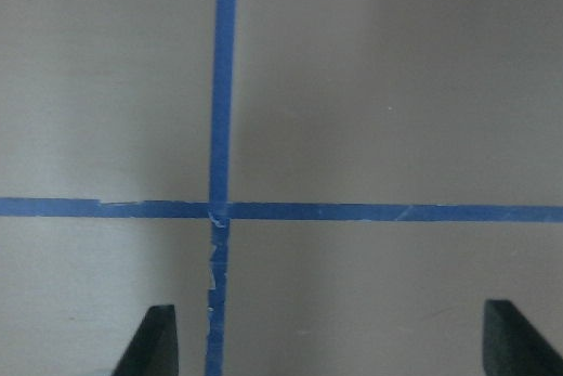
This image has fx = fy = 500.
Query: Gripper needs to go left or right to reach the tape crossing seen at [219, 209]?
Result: Left
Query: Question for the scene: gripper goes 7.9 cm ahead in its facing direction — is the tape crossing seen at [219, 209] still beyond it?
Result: Yes
